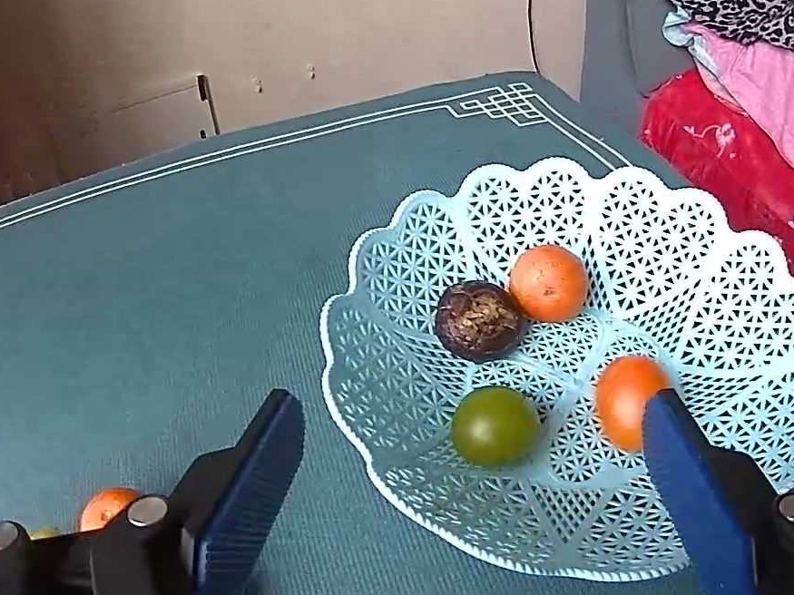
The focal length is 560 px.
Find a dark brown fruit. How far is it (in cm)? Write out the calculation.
Pixel: (480, 320)
Opposite edges: (453, 284), (501, 356)
Apparent size = √((501 - 453)² + (356 - 284)²) = 87 px
Physical size ≈ 4.1 cm
Distance = focal length · physical size / apparent size = 560 · 4.1 / 87 = 26.4 cm
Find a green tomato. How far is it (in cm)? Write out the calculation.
Pixel: (495, 427)
Opposite edges: (449, 429), (542, 429)
Apparent size = 542 - 449 = 93 px
Physical size ≈ 3.8 cm
Distance = focal length · physical size / apparent size = 560 · 3.8 / 93 = 22.9 cm
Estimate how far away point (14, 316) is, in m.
0.278
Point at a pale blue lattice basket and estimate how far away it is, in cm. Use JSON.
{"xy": [711, 241], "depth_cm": 27.5}
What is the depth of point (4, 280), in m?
0.302
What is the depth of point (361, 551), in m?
0.200
